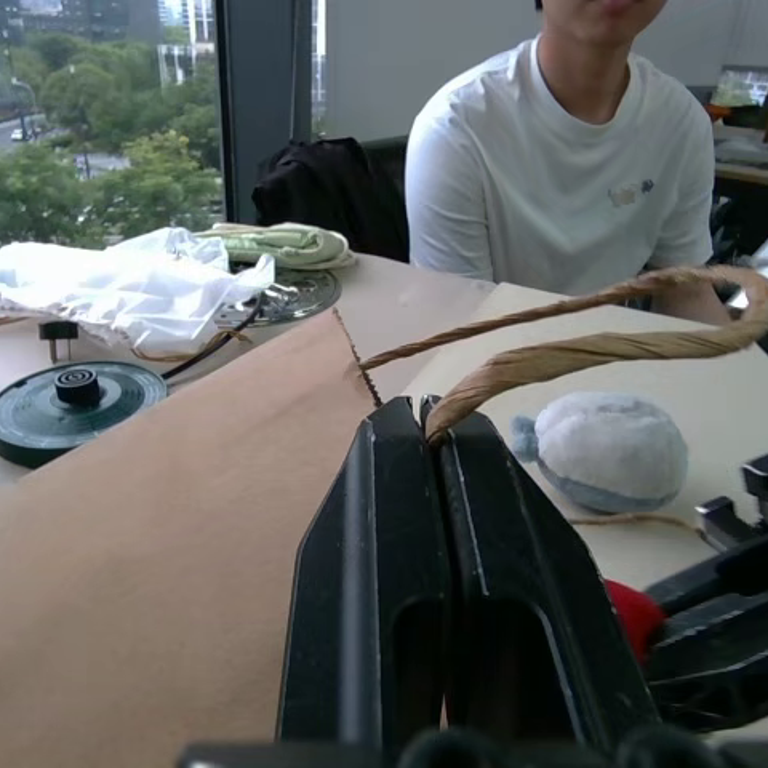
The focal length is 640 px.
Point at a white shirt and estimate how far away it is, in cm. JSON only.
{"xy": [530, 196], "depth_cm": 83.7}
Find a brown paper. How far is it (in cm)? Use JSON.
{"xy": [117, 631], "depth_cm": 12.0}
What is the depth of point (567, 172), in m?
0.833
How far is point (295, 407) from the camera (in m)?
0.138
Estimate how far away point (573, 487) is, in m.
0.362
